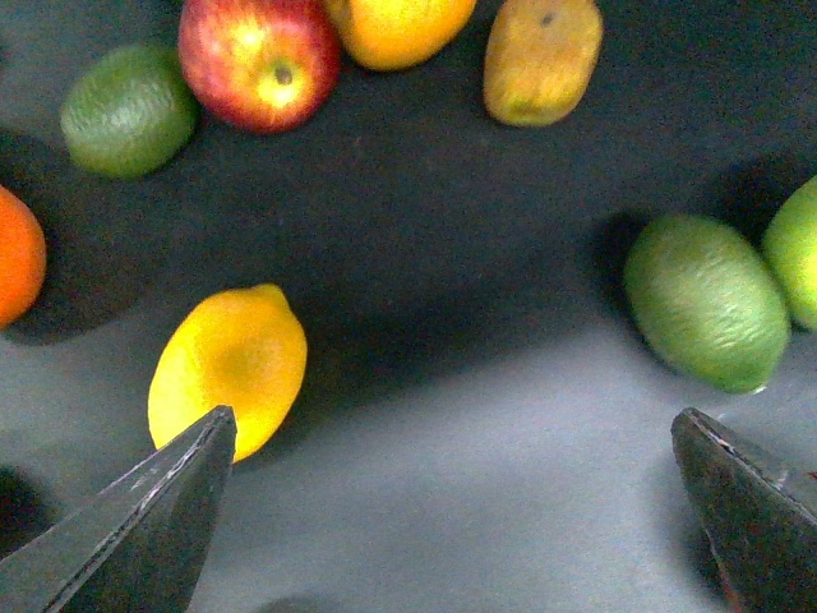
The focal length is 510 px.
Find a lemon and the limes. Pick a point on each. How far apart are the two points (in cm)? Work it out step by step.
Lemon: pixel (231, 368), depth ≈ 21.3 cm
Limes: pixel (705, 300), depth ≈ 21.0 cm
Gap in the image plane ≈ 20.0 cm
Depth gap = 21.3 − 21.0 = 0.3 cm
Distance = √(gap in the image plane² + depth gap²) = √(20.0² + 0.3²) = 20.0 cm
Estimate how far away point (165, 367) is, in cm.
22.3
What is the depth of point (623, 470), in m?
0.243
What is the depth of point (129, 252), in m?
0.300
